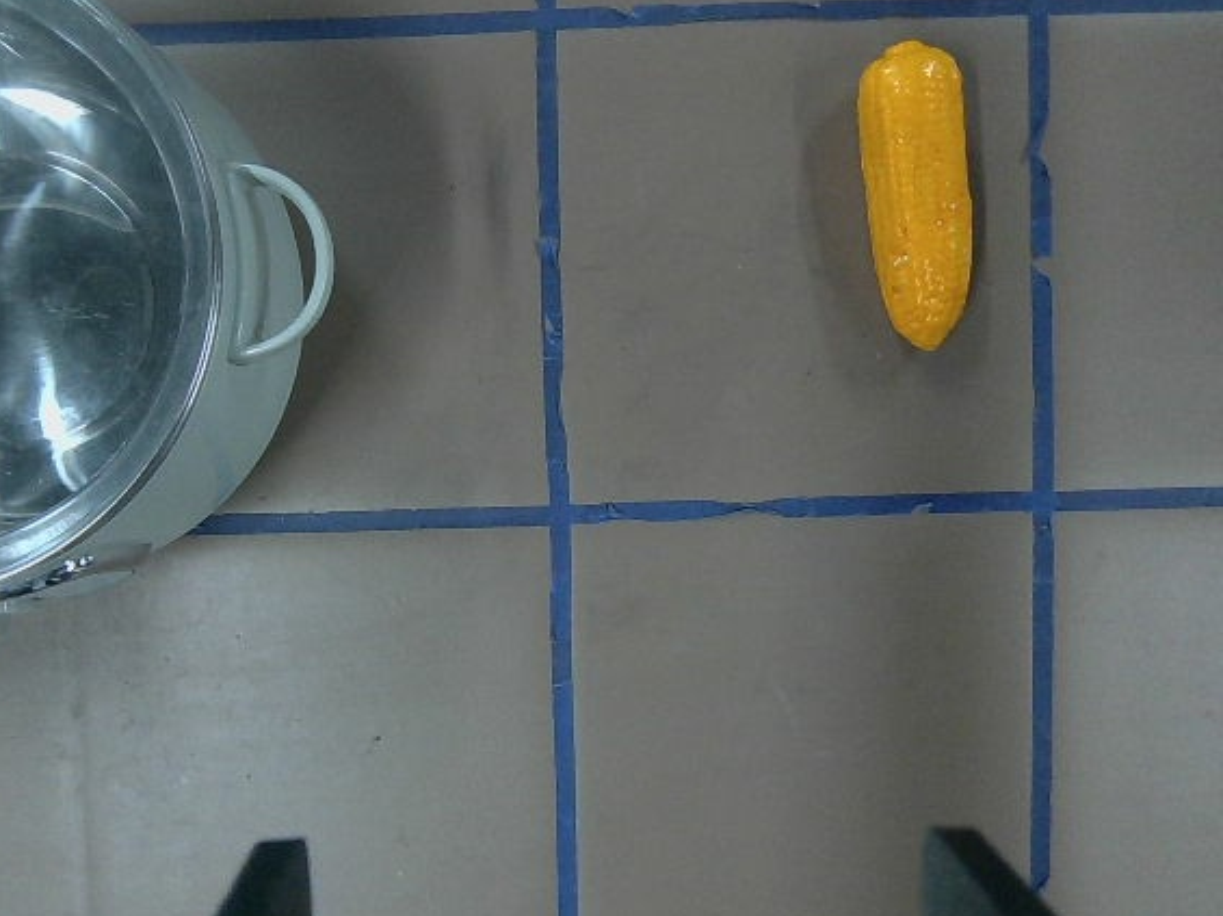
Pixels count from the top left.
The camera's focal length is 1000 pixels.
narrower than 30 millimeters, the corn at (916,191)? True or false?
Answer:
False.
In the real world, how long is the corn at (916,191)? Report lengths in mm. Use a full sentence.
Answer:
The object referred to as the corn at (916,191) is roughly 138 millimeters long.
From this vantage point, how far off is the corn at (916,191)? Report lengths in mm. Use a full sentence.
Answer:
Looking through the camera, the corn at (916,191) is about 447 millimeters away.
